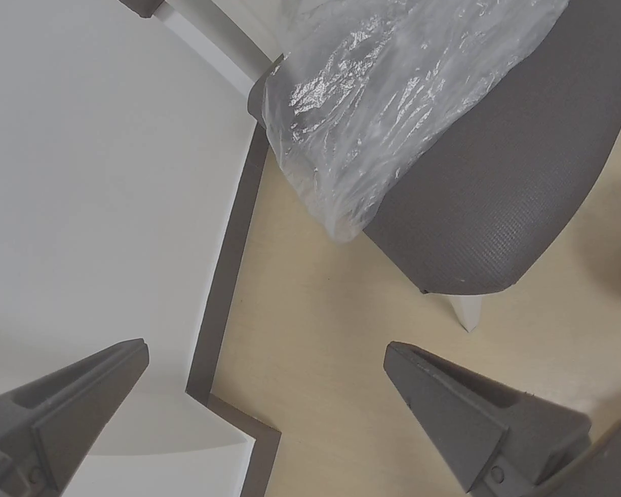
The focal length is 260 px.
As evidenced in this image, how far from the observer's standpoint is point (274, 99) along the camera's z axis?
0.14 metres

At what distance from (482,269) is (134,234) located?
2.270 feet

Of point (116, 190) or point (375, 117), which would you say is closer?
point (375, 117)

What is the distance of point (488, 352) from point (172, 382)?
29.46 inches

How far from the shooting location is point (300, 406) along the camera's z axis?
0.58 meters

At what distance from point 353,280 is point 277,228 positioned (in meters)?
0.32

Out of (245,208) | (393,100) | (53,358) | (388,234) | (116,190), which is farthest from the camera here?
(245,208)

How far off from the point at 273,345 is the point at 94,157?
666mm

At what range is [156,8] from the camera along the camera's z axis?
8.25 inches

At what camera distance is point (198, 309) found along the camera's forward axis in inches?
28.30

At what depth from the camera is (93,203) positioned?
47.8 centimetres

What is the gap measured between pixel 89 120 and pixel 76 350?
0.56 meters

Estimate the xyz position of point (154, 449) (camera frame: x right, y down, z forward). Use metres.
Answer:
(-0.249, 0.359, 0.344)

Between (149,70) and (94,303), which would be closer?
(94,303)

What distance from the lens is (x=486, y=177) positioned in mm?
116

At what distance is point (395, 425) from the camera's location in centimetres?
46.3

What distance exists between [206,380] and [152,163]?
2.164 ft

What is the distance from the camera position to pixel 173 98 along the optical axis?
0.66 m

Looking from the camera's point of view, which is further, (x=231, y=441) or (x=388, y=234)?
(x=231, y=441)

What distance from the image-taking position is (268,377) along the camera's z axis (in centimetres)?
65.1

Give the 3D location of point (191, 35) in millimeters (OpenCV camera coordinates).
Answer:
(-148, -281, 253)

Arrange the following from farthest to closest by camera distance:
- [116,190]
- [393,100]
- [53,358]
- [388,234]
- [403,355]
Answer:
[116,190] > [53,358] > [388,234] > [393,100] > [403,355]

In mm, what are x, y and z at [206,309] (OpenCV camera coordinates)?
(-305, 189, 739)
